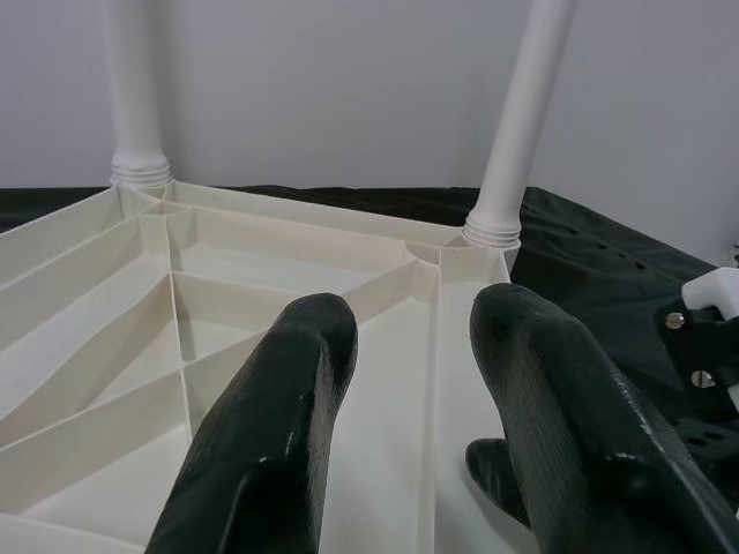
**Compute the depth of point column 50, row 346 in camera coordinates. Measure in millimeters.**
237 millimeters

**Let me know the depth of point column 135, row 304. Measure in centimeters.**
25.6 centimeters

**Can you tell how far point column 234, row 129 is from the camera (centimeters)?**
47.1 centimeters

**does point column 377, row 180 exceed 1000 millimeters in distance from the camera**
no

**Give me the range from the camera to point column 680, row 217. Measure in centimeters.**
86.3 centimeters

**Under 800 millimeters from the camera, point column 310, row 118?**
yes

